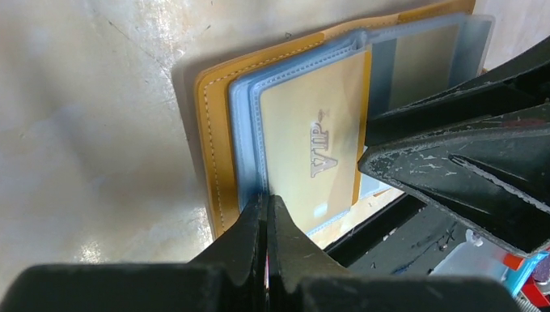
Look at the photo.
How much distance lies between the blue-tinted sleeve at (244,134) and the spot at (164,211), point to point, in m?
approx. 0.041 m

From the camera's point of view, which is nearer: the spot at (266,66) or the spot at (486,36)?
the spot at (266,66)

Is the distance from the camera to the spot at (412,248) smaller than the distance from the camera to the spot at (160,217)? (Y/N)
N

